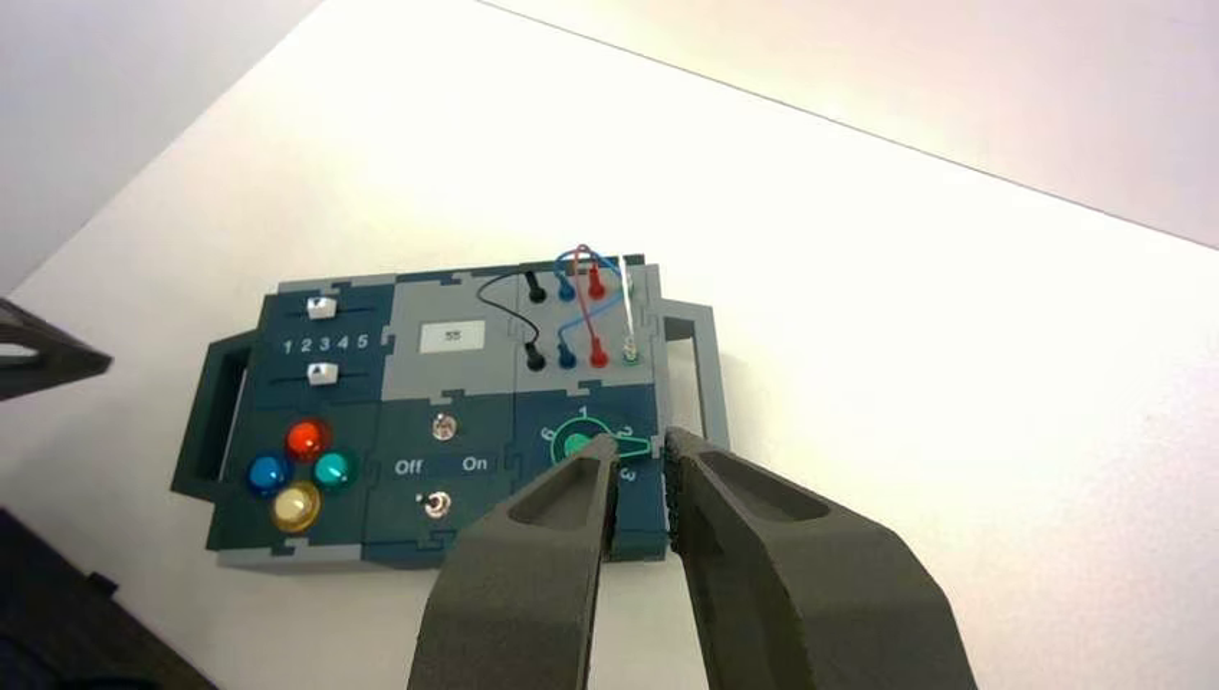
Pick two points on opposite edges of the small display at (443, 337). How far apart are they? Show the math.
True size: about 4.9 cm
Endpoints: (420, 337), (483, 337)
Size in the image = 483 - 420 = 63 px
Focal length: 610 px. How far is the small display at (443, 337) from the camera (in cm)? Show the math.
Distance from the camera = focal length * true size / size in the image = 610 * 4.9 / 63 = 47.4 cm
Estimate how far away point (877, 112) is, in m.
0.620
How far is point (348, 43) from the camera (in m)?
0.764
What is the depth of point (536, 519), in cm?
8.8
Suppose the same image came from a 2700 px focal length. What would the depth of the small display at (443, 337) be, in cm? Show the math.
Distance from the camera = focal length * true size / size in the image = 2700 * 4.9 / 63 = 210.0 cm
